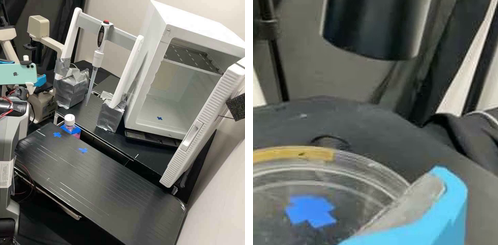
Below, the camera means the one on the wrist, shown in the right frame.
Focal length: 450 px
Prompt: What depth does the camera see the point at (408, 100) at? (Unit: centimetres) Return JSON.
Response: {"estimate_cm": 103.2}

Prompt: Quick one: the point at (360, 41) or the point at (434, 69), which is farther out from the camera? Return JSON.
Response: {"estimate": "point at (434, 69)"}

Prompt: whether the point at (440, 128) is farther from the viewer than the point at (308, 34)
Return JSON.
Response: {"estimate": false}

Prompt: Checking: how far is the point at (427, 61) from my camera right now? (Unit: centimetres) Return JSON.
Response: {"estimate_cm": 99.9}

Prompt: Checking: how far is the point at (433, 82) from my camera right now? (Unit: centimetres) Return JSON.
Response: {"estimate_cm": 99.9}

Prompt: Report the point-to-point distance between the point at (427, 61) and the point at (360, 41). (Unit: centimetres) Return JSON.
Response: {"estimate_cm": 82.2}

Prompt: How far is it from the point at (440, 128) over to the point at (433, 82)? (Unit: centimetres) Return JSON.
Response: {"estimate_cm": 22.2}

